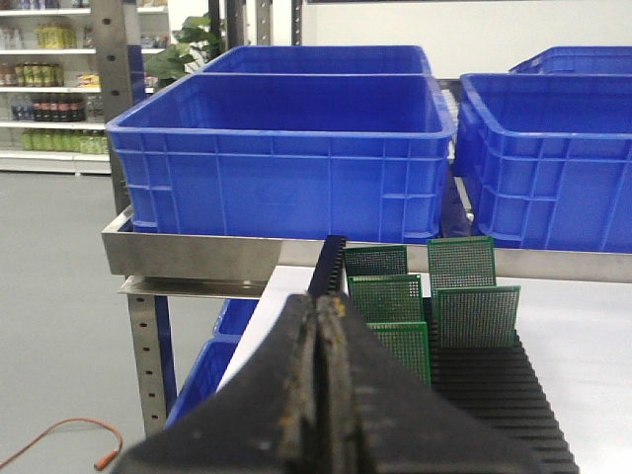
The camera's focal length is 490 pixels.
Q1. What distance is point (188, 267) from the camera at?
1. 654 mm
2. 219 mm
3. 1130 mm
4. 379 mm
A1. 1.

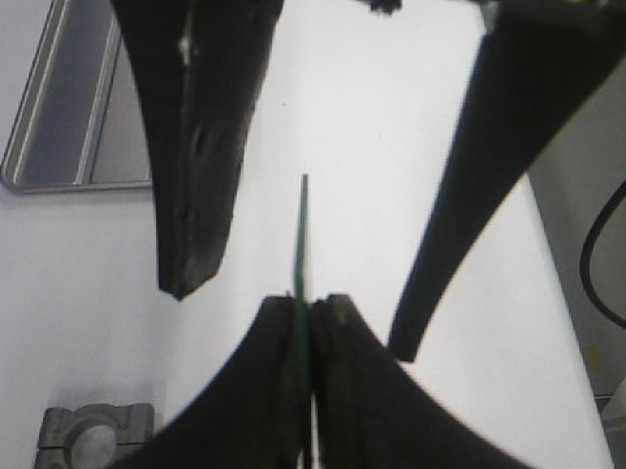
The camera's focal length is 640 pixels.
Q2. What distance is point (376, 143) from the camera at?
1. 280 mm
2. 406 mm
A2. 2.

